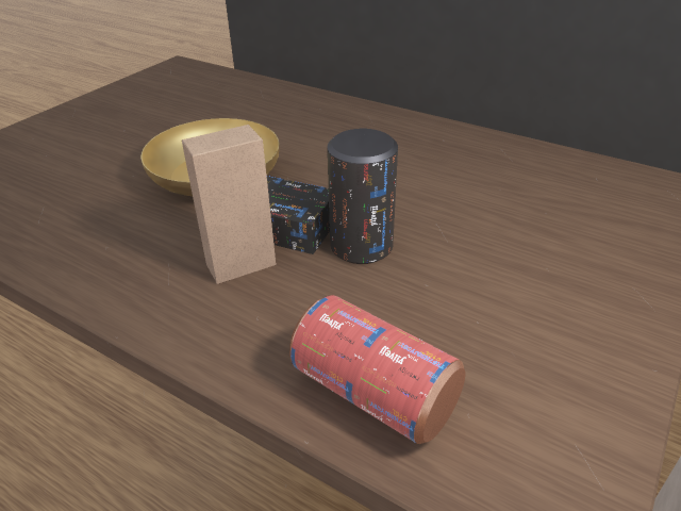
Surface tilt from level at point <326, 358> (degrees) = 60
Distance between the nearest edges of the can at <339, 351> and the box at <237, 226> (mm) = 120
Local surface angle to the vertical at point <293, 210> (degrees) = 90
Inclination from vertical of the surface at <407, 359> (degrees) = 80
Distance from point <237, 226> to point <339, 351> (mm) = 183
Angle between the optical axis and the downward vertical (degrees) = 52
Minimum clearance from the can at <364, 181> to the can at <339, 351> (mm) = 100
